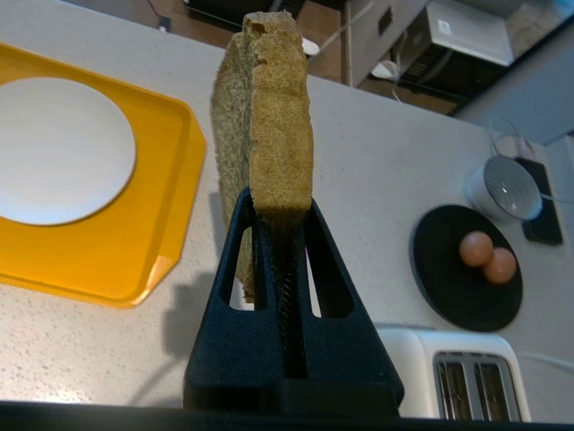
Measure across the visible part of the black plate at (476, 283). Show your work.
Real size ≈ 20.5 cm
Edges: (426, 213), (506, 325)
Apparent size = √((506 − 426)² + (325 − 213)²) = 138 px
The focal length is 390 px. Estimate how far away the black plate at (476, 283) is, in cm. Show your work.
Depth = focal length × real size ÷ apparent size = 390 × 20.5 ÷ 138 = 57.9 cm
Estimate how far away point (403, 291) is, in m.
0.561
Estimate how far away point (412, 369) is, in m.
0.354
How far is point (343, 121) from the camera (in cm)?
64.1
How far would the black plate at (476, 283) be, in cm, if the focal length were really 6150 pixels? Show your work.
Depth = focal length × real size ÷ apparent size = 6150 × 20.5 ÷ 138 = 913.6 cm
